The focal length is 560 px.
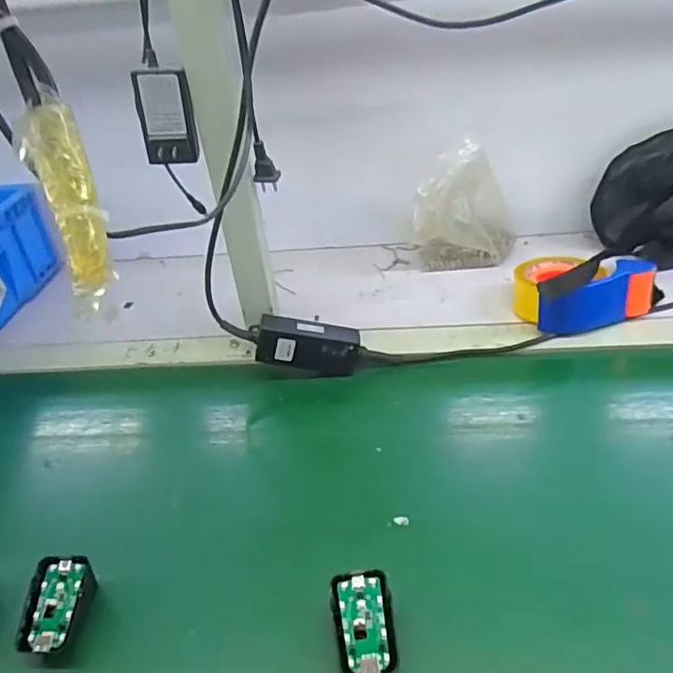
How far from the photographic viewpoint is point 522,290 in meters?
0.696

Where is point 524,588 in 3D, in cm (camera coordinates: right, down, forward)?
(19.3, 25.8, 57.2)

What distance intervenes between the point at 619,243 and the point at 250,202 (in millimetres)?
544

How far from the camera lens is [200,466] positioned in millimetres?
555

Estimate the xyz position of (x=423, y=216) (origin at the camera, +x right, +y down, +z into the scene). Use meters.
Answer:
(0.120, -0.164, 0.763)

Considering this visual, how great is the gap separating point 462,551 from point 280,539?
0.617 ft

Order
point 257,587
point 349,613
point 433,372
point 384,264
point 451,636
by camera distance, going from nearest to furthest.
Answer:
point 349,613, point 257,587, point 451,636, point 433,372, point 384,264

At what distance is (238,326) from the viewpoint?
0.649 meters

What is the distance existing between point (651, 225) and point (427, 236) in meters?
0.321

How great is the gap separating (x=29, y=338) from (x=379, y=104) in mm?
641

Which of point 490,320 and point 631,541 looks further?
point 490,320

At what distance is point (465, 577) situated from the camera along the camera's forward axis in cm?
56.5

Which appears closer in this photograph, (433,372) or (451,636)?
(451,636)

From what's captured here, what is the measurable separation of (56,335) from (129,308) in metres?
0.105

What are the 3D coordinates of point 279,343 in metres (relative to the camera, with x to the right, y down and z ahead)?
(-0.063, 0.008, 0.623)

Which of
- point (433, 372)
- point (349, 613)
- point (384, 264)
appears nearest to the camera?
point (349, 613)

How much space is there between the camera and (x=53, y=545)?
19.87 inches

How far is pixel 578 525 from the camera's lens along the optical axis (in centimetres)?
57.9

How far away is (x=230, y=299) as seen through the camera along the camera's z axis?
0.630 meters

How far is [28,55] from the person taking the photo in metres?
0.186

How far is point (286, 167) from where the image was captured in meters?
0.871

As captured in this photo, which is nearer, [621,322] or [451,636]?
[451,636]

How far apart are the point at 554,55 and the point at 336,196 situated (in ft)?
1.441
